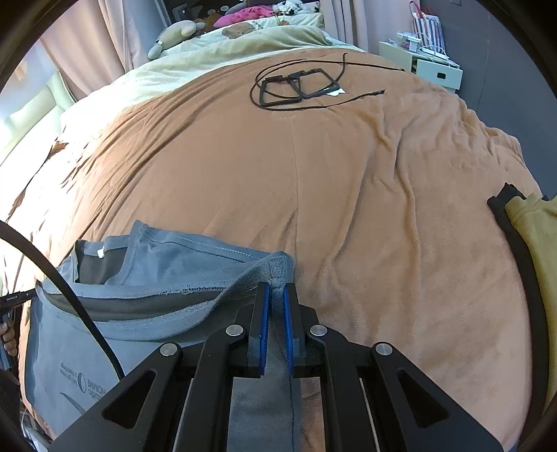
What's the camera depth reading for the surface at (344,316) in centimetres? Round it. Answer: 17
Based on this photo, what's the distance between the surface at (327,274) and the surface at (386,255) in centimetres? Round it. Answer: 6
Calculate the distance from the surface at (179,298) to the surface at (344,316). Give it in centimetres. Round it. Answer: 14
Can you estimate how far the surface at (171,154) is from the surface at (411,289) in centimetres? Round it. Answer: 40
Guess how far the surface at (386,255) is from the lens. Give it in centimetres. Round it. Answer: 18
Tell me the distance between the camera and the surface at (179,298). Give it in centimetres. Round it. Answer: 18
Range to the surface at (327,274) in centimetres? Round it. Answer: 19
How far is the surface at (171,154) from where the picture was taken in centimetres? Round it. Answer: 35
